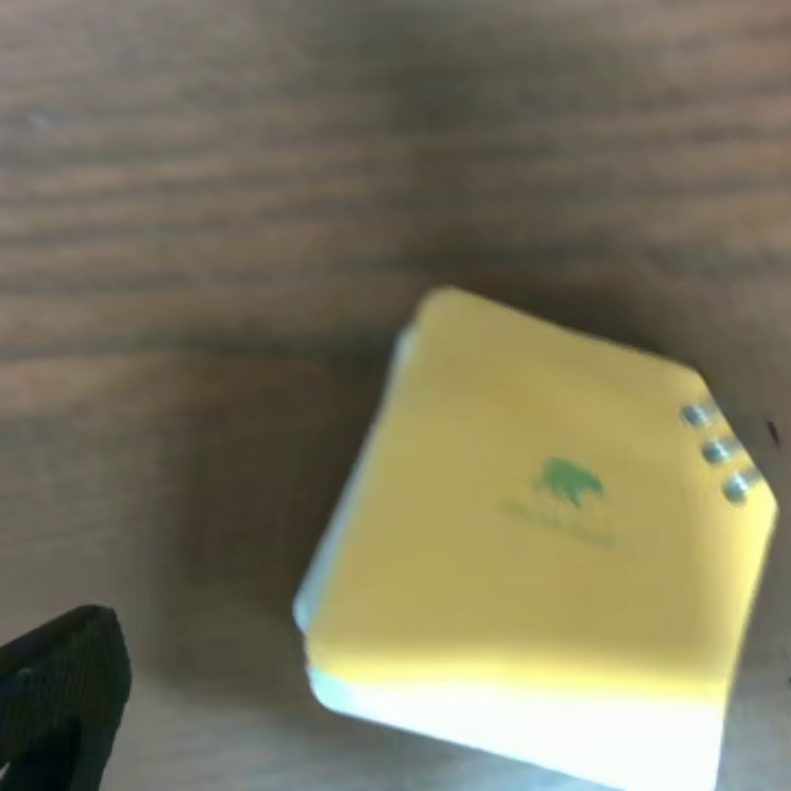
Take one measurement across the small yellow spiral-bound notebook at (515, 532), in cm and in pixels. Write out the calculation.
Physical size: about 8.0 cm
Endpoints: (347, 487), (752, 597)
Size in pixels = sqrt((752 - 347)^2 + (597 - 487)^2) = 420 px
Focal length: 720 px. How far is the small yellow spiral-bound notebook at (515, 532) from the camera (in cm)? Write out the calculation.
Depth = focal length * physical size / size in pixels = 720 * 8.0 / 420 = 13.7 cm
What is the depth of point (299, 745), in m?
0.15
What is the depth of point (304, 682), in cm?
15.0
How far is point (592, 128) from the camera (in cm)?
17.4
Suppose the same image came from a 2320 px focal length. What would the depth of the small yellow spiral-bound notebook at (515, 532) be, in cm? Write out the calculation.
Depth = focal length * physical size / size in pixels = 2320 * 8.0 / 420 = 44.2 cm
